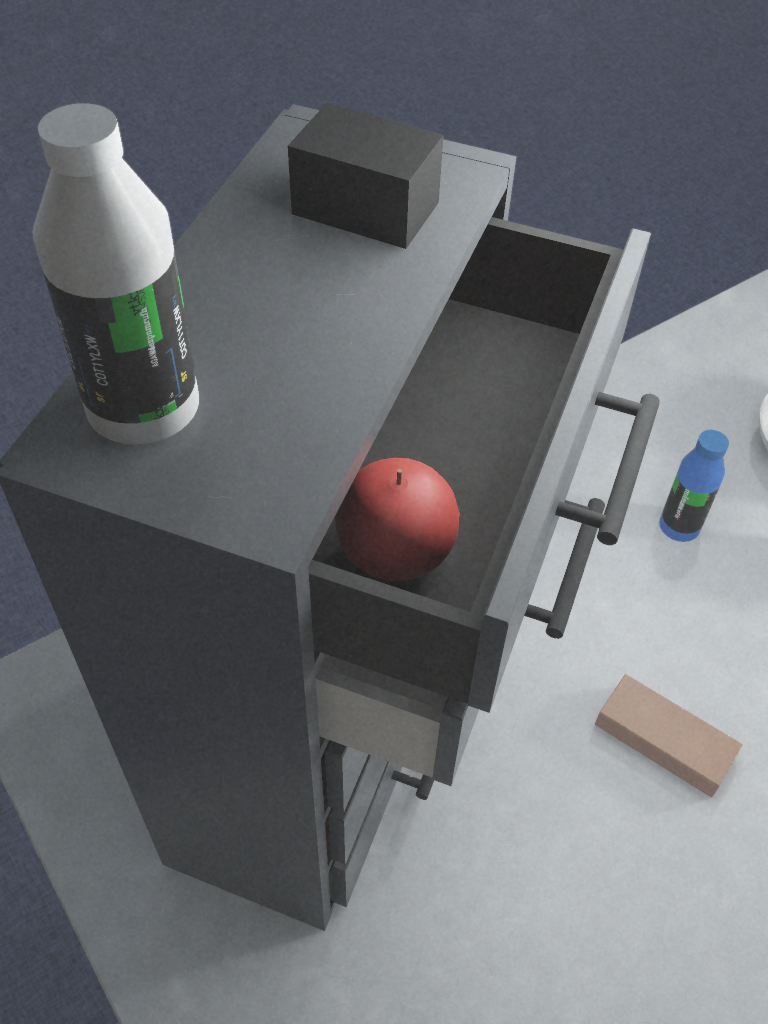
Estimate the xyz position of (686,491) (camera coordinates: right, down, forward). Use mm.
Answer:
(314, -21, 1086)

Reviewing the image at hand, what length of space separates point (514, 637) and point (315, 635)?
0.341 ft

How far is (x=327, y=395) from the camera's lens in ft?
1.744

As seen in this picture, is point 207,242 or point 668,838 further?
point 668,838

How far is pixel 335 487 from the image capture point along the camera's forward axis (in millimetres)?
495

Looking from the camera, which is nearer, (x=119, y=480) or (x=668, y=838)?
(x=119, y=480)

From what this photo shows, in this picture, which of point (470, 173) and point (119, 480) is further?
point (470, 173)

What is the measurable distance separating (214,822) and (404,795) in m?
0.239

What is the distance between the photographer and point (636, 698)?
99.6 cm

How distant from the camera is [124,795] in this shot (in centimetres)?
95.6

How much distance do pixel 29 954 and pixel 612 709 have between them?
1.212 metres

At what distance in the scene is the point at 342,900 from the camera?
872 millimetres

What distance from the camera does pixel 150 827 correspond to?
2.769ft

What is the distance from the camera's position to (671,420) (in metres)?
1.257

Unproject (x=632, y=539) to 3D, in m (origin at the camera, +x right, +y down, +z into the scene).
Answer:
(0.272, 0.030, 1.146)

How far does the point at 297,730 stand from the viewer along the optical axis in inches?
23.27

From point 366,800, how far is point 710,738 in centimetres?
35.9

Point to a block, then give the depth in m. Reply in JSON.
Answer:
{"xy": [365, 174], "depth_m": 0.578}
